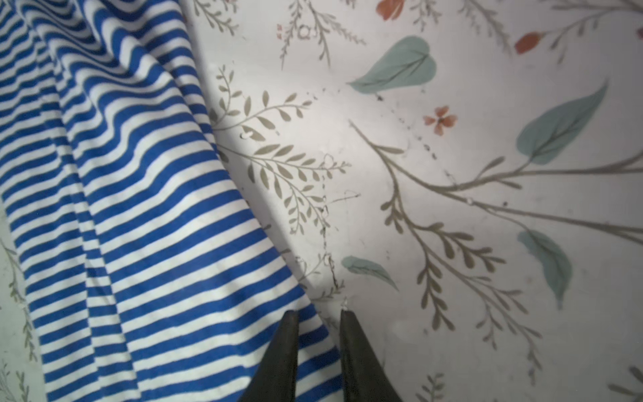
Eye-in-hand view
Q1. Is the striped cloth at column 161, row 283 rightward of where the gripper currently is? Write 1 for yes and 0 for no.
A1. 0

